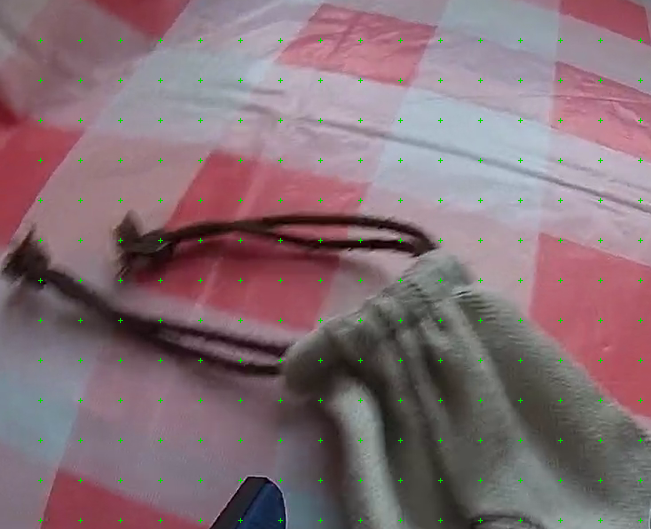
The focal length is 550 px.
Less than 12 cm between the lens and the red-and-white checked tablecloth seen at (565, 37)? No
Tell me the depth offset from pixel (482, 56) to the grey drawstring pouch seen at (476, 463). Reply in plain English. -11.4 cm.
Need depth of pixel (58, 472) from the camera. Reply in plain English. Estimated at 12.4 cm.
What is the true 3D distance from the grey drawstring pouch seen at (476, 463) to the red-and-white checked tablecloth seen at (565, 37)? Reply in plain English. That's roughly 22.1 cm.
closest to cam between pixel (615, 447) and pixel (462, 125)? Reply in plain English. I'd say pixel (615, 447).
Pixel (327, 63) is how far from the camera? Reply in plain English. Its depth is about 21.3 cm.
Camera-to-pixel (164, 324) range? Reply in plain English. I'd estimate 14.5 cm.
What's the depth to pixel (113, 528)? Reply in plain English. Close to 11.7 cm.
